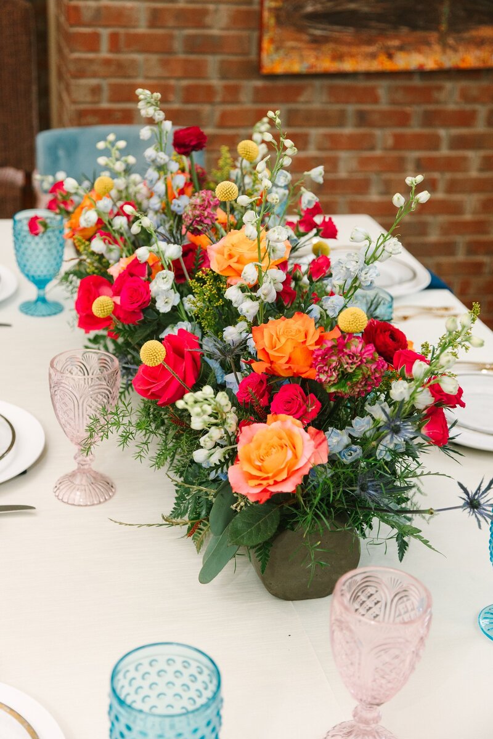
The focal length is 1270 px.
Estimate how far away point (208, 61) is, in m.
2.832
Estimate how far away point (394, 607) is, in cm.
116.2
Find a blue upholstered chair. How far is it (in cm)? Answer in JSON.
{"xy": [85, 150], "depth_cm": 246.7}
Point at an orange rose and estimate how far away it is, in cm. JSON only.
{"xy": [275, 457], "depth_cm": 121.7}
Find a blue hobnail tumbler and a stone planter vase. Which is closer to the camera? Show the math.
Blue hobnail tumbler: pixel (39, 257), depth ≈ 188.2 cm
Stone planter vase: pixel (297, 561), depth ≈ 131.2 cm
Comparison: 131.2 < 188.2
Closer to the camera: stone planter vase
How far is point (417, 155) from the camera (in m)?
3.040
